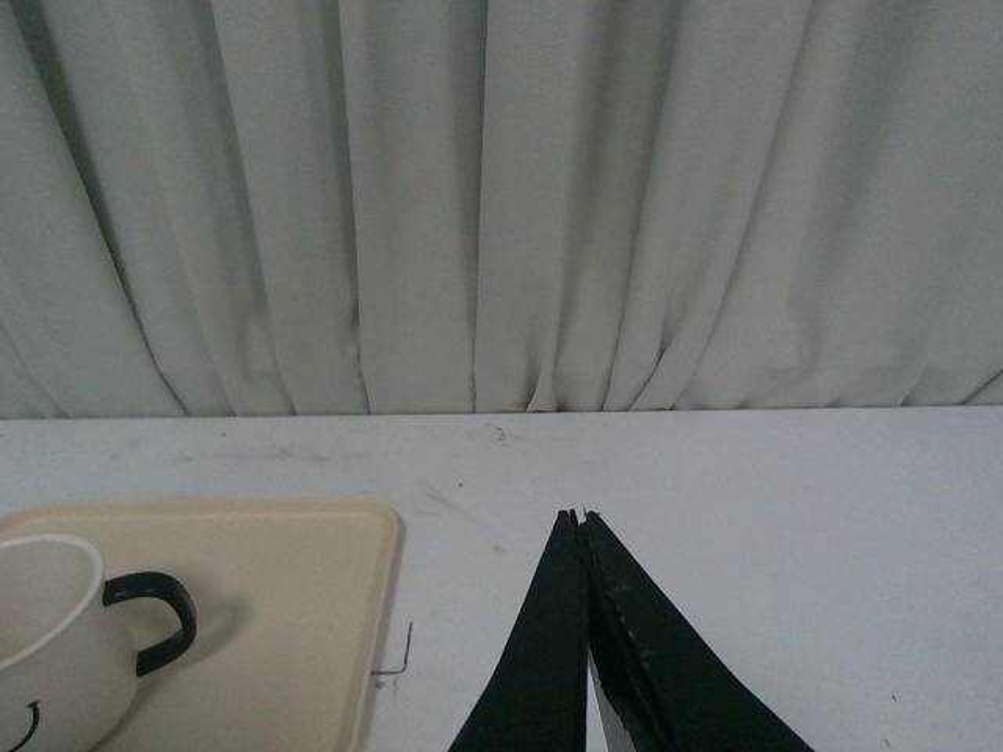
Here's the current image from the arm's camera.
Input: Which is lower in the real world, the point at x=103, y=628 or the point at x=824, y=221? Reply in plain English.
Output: The point at x=103, y=628 is lower.
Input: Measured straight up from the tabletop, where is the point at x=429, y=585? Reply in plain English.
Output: Its height is 0.0 cm.
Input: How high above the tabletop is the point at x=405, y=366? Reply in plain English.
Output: It's 6.6 cm up.
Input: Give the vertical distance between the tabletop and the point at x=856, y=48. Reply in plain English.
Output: Its height is 32.2 cm.
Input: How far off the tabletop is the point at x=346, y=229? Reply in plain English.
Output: It's 19.9 cm up.
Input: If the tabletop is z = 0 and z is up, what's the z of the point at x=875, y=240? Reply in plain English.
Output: It's 18.5 cm up.
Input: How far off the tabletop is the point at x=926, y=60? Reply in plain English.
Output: It's 31.5 cm up.
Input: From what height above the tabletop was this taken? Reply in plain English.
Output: The camera is at 33.9 cm.
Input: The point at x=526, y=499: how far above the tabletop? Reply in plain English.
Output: Its height is 0.0 cm.
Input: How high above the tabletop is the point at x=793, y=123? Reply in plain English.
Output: It's 27.5 cm up.
